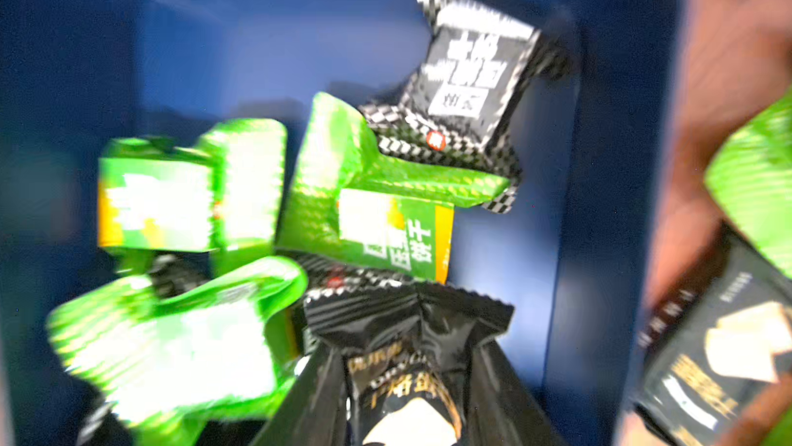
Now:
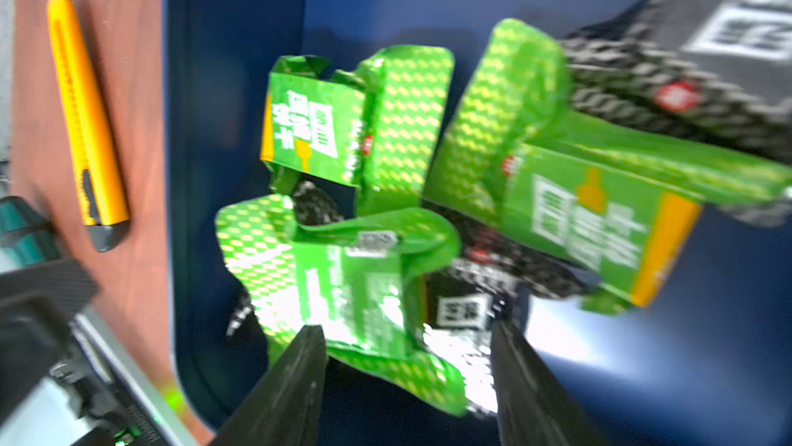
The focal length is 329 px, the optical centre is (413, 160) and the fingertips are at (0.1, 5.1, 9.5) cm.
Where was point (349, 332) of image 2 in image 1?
[219, 388]
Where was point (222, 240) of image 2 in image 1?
[60, 342]
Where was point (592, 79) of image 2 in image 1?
[389, 132]
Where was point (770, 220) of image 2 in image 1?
[506, 208]
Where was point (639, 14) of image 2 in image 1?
[406, 87]
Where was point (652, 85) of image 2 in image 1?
[422, 134]
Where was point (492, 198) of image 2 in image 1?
[336, 233]
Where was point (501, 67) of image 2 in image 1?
[322, 131]
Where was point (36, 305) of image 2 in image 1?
out of view
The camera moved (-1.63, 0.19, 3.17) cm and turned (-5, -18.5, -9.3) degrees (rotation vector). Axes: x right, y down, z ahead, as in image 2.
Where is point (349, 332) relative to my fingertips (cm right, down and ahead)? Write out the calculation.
Same point in image 1: (219, 388)
Lens distortion: small, but non-square pixels can throw off triangulation
Estimated depth ≈ 10.5 cm
Right of the camera ≈ -2.0 cm
Down from the camera ≈ 5.1 cm
Offset = (right, down, depth) − fingertips = (-2.0, 5.1, 10.5) − (0.1, 5.1, 9.5) = (-2.1, 0.0, 1.0) cm
Between the fingers? maybe
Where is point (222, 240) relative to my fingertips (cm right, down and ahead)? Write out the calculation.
Same point in image 1: (60, 342)
Lens distortion: small
Corrected for the turn = (60, 342) rotated by (5, 18.5, 9.3) degrees = (226, 234)
Shift in y = 234 − 240 = -6 px, too small to triangulate
Estimated depth ≈ 11.9 cm
Right of the camera ≈ -6.9 cm
Down from the camera ≈ 2.7 cm
Offset = (right, down, depth) − fingertips = (-6.9, 2.7, 11.9) − (0.1, 5.1, 9.5) = (-7.0, -2.4, 2.4) cm
Between the fingers? no
